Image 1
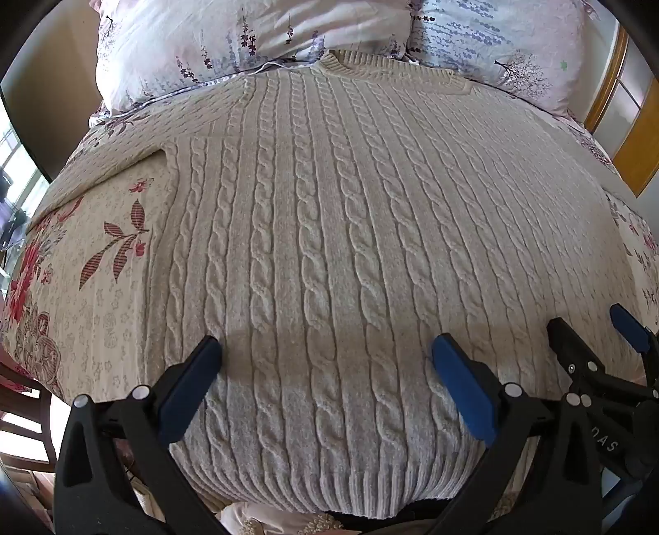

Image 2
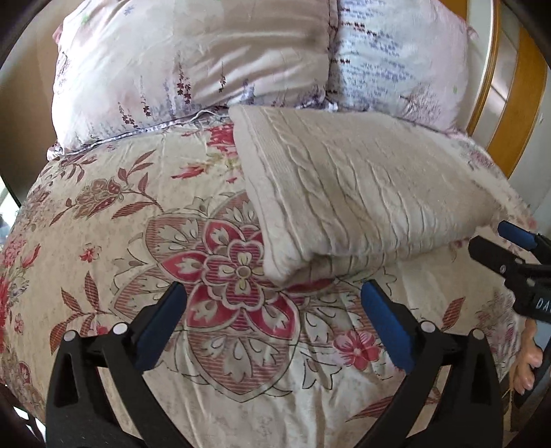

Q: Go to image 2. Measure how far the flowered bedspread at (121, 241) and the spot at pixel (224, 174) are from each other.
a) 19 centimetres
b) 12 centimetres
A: b) 12 centimetres
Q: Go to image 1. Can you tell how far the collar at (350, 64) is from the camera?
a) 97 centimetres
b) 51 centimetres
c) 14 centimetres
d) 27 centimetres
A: d) 27 centimetres
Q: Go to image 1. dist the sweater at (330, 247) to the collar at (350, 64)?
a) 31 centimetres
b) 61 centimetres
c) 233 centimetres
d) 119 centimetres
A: a) 31 centimetres
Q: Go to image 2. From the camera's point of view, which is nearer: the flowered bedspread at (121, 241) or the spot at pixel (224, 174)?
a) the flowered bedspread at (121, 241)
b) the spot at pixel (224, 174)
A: a) the flowered bedspread at (121, 241)
